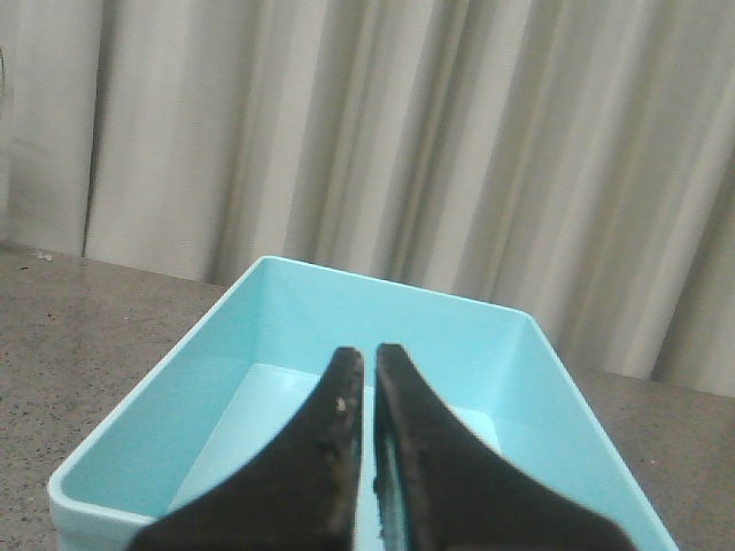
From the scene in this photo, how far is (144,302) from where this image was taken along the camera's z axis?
1.970ft

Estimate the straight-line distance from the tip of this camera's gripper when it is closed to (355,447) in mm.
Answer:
44

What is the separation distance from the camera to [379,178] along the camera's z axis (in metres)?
0.662

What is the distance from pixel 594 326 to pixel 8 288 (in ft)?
2.152

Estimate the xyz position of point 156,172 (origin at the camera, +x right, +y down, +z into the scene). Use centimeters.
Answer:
(-24.4, -9.3, 65.7)

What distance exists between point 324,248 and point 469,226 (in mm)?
183

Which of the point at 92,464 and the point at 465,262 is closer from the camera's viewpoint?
the point at 92,464

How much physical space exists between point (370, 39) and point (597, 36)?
25.5cm

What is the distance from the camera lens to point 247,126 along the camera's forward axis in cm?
67.9

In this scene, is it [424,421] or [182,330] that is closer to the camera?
[424,421]

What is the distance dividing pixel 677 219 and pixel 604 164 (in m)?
0.102

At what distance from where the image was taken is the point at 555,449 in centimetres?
36.6

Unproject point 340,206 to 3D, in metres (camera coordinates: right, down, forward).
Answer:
(-0.034, -0.058, 0.700)

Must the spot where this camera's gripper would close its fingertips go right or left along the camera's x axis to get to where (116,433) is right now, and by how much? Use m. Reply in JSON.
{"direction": "left", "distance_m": 0.106}

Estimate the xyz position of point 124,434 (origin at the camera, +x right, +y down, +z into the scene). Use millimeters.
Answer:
(-106, 79, 249)

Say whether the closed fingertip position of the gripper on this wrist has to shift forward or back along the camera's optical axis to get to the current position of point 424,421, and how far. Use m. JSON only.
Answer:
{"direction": "back", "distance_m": 0.036}

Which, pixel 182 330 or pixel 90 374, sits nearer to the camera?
pixel 90 374

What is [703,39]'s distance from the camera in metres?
0.631

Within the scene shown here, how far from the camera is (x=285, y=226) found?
664 millimetres

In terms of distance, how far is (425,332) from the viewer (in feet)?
1.652

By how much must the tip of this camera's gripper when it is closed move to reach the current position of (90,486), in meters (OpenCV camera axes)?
(-0.108, 0.058, 0.107)

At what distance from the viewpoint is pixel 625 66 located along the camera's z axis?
624mm

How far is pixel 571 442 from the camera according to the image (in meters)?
0.346

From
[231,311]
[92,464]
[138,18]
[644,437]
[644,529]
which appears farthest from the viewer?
[138,18]

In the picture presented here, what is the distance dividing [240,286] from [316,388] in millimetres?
339

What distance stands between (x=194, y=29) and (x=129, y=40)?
3.18 inches

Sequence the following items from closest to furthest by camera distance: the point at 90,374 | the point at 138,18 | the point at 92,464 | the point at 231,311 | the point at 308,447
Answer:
the point at 308,447
the point at 92,464
the point at 231,311
the point at 90,374
the point at 138,18
